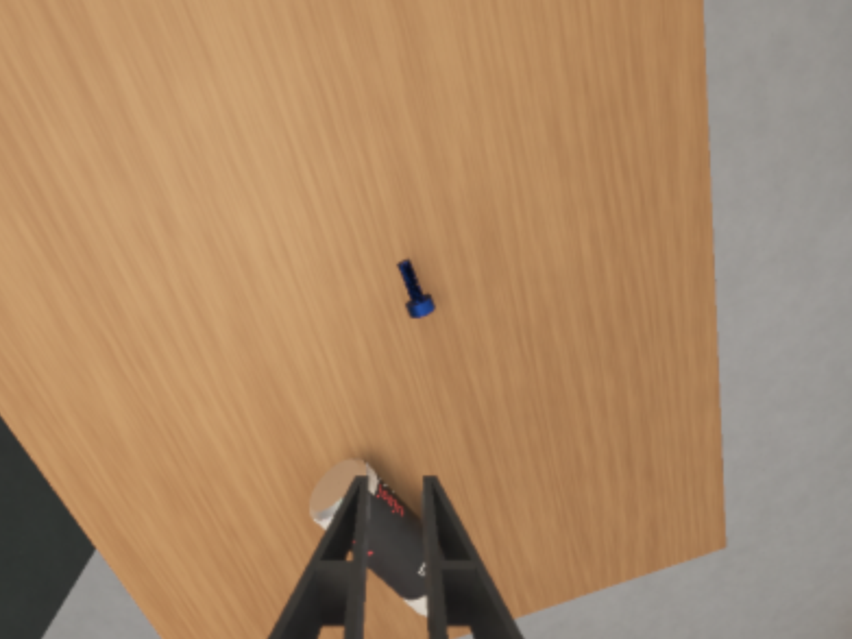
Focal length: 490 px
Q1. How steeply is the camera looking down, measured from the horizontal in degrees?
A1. 70

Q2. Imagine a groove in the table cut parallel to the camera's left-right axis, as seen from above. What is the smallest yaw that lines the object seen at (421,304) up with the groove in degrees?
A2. 70

